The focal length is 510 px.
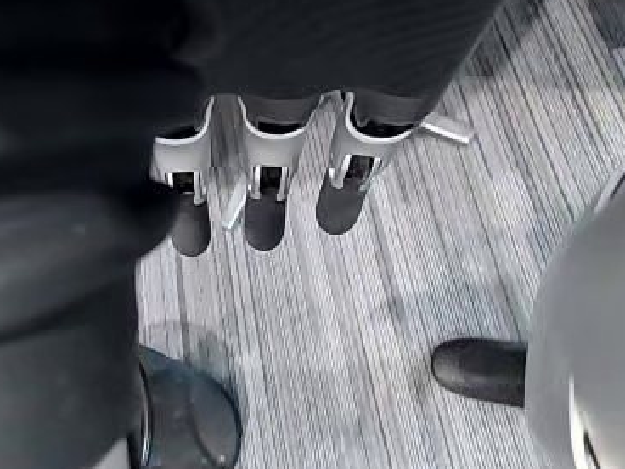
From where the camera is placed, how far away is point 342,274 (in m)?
0.639

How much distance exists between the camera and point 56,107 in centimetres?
4.5

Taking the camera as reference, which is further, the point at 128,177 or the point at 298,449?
the point at 298,449

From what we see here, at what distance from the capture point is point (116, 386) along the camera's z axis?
0.188 feet

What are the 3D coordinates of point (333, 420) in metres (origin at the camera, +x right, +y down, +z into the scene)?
(0.023, 0.215, 0.587)

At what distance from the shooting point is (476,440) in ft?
1.818

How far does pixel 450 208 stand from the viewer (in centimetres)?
63.6

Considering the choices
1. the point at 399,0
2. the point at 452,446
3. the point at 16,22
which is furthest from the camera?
the point at 452,446

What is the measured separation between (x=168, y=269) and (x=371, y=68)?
65.4cm

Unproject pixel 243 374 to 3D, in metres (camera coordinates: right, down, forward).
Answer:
(-0.087, 0.177, 0.628)

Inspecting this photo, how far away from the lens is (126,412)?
0.197 feet

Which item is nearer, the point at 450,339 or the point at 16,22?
the point at 16,22

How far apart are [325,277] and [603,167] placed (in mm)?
322

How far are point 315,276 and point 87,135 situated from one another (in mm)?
601

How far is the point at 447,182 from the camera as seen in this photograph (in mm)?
647

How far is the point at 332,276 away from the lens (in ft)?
2.102

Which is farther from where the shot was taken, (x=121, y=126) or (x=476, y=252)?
(x=476, y=252)

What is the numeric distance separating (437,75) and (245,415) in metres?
0.585

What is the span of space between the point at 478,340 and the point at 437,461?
0.135 m

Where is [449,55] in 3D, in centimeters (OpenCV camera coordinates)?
(2.1, -2.8, 8.8)

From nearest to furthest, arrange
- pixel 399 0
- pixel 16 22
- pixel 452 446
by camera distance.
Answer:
pixel 16 22, pixel 399 0, pixel 452 446

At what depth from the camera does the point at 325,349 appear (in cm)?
61.5

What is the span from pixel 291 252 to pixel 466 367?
24.4cm
